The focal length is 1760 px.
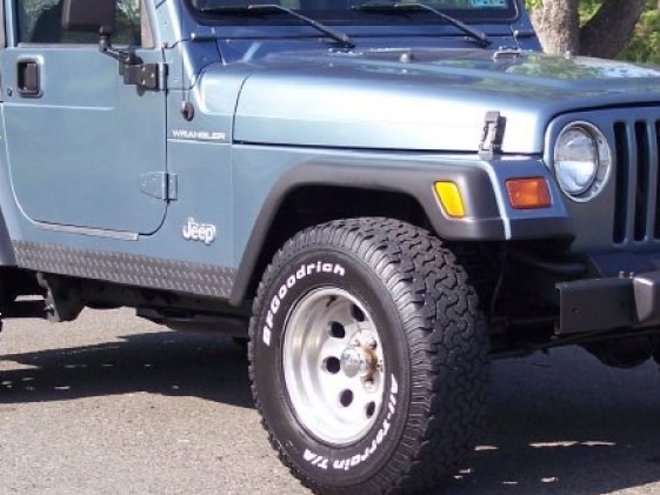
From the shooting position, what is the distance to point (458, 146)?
18.2 feet

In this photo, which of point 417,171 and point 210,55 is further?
point 210,55

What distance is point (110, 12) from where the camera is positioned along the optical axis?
6.46 metres

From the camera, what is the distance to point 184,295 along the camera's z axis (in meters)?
6.76

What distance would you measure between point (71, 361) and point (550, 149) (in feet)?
12.4

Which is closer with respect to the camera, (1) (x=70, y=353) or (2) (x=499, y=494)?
(2) (x=499, y=494)

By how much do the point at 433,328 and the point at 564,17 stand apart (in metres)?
12.5

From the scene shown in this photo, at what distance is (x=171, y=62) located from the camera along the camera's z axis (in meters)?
6.42

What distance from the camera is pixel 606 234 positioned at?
5.68 meters

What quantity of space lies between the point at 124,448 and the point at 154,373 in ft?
5.37

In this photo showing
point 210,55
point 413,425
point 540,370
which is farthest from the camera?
point 540,370

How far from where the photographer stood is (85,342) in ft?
30.0

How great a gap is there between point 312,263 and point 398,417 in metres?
0.61

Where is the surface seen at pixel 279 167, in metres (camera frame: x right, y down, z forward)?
(-0.17, -0.27, 6.01)

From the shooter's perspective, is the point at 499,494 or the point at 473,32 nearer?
the point at 499,494

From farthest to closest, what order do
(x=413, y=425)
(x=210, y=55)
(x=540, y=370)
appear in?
1. (x=540, y=370)
2. (x=210, y=55)
3. (x=413, y=425)

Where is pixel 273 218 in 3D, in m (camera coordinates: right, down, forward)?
(-0.19, -0.10, 5.94)

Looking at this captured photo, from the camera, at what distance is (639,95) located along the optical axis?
5779mm

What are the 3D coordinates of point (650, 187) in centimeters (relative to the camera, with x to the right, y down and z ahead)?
(105, -20, 576)

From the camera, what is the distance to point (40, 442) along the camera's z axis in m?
6.74

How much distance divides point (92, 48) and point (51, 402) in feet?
5.43

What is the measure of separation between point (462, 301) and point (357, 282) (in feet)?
1.17

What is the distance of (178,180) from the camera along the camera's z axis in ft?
21.0
